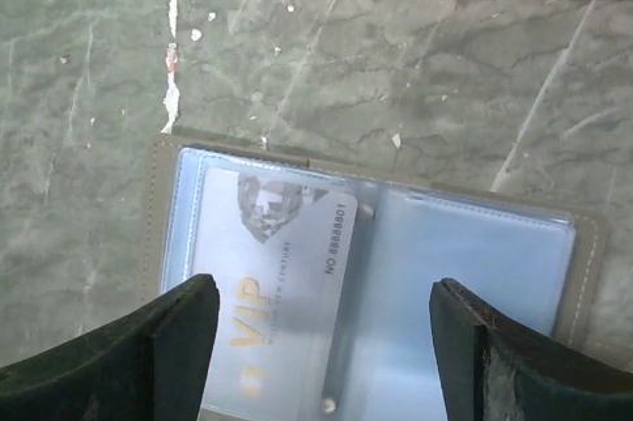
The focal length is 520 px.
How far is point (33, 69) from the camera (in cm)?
19.5
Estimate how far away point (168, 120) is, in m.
0.190
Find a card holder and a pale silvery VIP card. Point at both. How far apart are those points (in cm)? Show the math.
Card holder: pixel (343, 371), depth ~ 18.5 cm
Pale silvery VIP card: pixel (273, 238), depth ~ 18.3 cm
Offset in the image plane ~ 5.4 cm
Depth offset = 18.5 - 18.3 = 0.2 cm
Total distance = sqrt(offset in the image plane**2 + depth offset**2) = sqrt(5.4**2 + 0.2**2) = 5.4 cm
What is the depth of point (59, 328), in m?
0.209
